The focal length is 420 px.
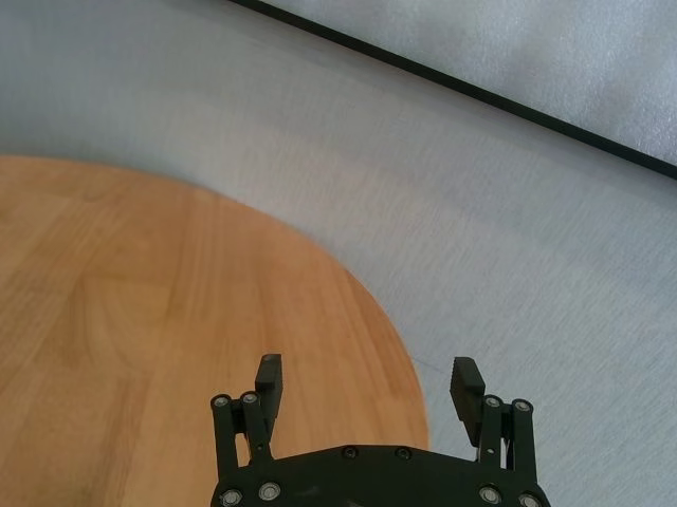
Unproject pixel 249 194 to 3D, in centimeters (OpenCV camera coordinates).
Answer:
(-12.5, -8.5, 58.4)

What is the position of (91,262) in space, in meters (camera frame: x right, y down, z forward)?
(-0.227, 0.006, 0.381)

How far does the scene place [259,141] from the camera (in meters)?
0.549

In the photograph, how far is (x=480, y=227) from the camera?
0.513 m

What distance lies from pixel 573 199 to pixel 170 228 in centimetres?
46.0

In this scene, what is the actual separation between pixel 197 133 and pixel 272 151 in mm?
112

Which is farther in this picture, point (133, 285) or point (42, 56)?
point (42, 56)

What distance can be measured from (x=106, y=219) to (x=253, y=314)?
0.201 m

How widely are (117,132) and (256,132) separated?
0.223m

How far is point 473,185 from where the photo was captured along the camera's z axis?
19.55 inches

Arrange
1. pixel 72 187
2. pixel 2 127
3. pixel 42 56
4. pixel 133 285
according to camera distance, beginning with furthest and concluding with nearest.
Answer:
pixel 2 127, pixel 42 56, pixel 72 187, pixel 133 285

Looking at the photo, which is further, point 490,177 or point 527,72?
point 490,177

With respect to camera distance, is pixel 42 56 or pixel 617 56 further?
pixel 42 56

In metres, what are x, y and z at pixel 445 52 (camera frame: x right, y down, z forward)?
(0.111, -0.212, 0.430)

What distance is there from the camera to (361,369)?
0.380 m

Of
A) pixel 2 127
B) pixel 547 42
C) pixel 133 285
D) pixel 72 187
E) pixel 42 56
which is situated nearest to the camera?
pixel 133 285

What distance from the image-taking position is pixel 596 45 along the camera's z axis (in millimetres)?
393

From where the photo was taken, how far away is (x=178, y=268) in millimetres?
416

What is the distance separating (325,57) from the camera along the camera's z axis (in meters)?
0.486

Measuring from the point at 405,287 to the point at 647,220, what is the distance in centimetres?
28.8

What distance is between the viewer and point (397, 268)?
56.5cm

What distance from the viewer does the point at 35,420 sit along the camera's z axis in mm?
246

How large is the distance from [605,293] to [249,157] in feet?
1.582
